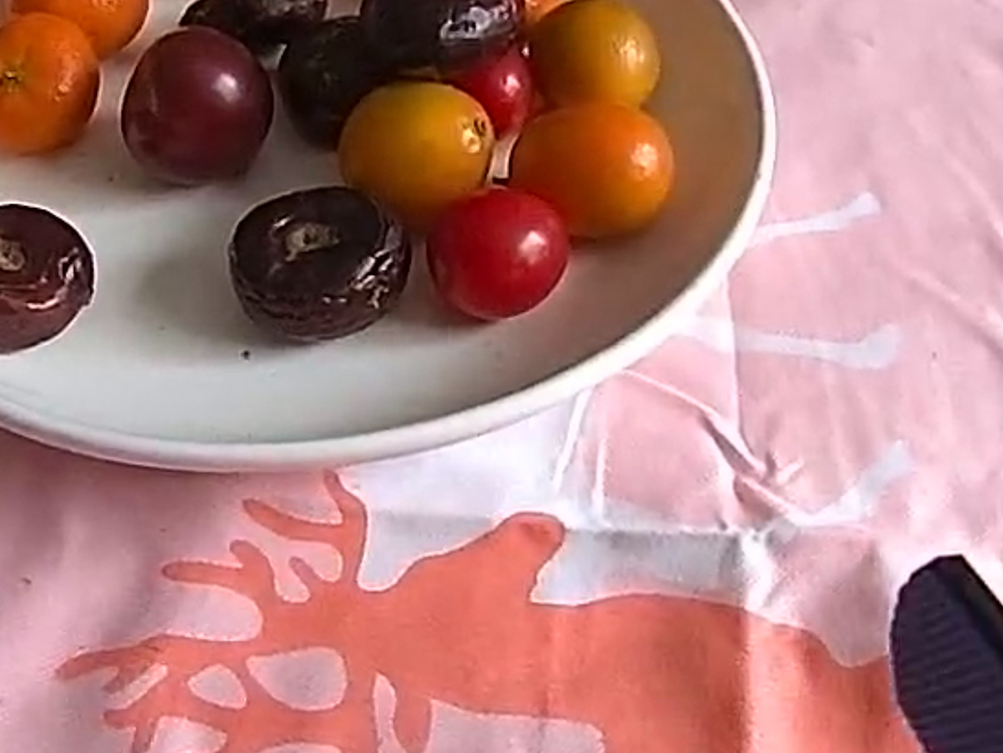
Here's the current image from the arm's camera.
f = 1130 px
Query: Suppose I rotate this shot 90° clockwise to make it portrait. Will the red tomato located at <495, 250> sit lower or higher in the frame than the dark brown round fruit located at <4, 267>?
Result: Lower.
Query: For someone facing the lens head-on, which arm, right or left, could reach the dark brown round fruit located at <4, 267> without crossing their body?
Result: Right.
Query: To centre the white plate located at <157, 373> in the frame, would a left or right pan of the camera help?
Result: Left.
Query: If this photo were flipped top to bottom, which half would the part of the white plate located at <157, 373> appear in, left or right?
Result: Left.
